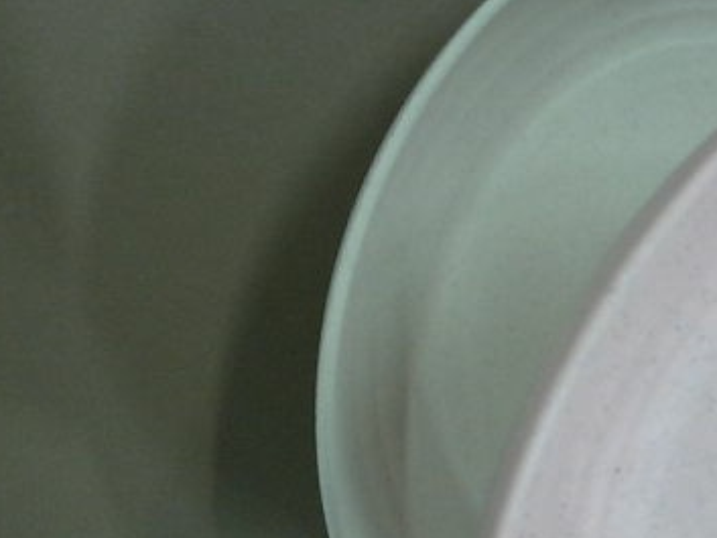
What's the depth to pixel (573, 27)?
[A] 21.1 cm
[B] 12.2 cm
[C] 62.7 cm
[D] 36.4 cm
A

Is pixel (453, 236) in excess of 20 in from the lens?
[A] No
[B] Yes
A

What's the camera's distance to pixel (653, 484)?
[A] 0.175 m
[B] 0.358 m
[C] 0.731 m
A

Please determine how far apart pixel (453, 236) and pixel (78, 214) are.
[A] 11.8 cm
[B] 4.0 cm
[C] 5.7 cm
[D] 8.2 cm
D

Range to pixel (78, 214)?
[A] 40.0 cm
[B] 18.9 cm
B

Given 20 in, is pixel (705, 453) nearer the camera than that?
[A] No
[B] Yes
B

